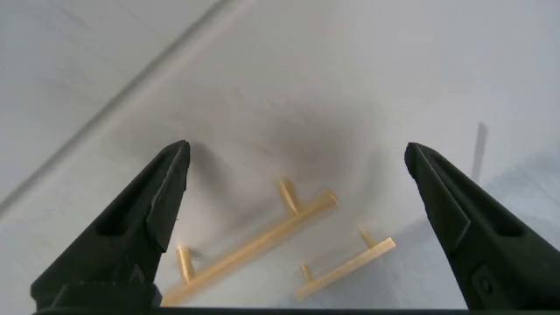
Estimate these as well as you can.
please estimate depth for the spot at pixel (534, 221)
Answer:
It's about 0.456 meters away.
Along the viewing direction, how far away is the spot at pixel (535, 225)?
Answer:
0.452 meters.
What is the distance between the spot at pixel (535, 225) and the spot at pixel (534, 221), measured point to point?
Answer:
Estimated: 0.006 meters.
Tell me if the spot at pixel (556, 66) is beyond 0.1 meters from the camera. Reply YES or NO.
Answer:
YES.
